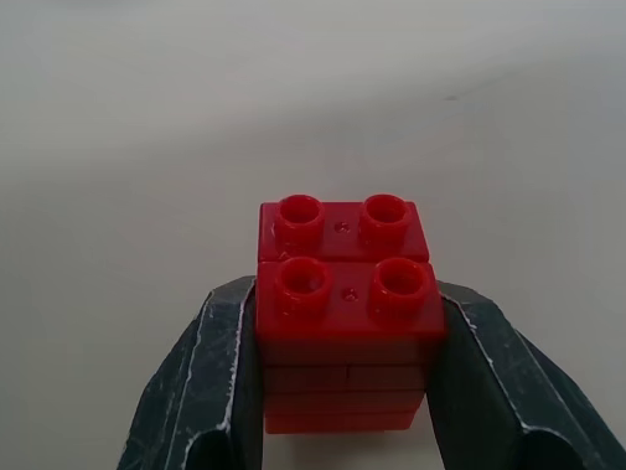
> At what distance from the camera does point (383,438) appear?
Approx. 97 millimetres.
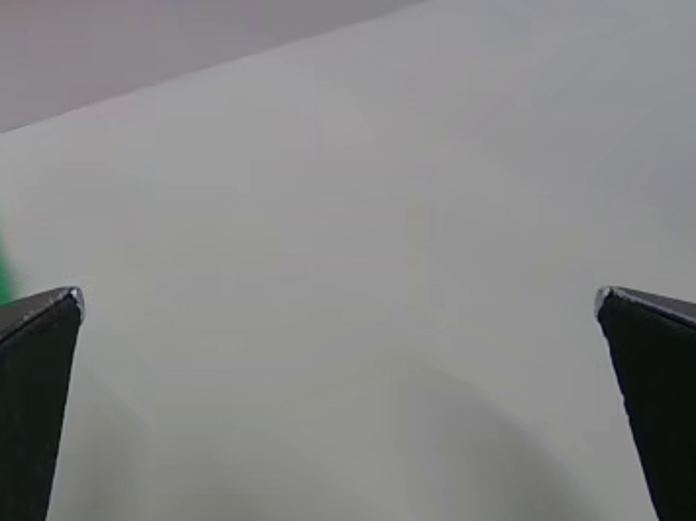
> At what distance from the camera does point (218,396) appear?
Approx. 155 millimetres.
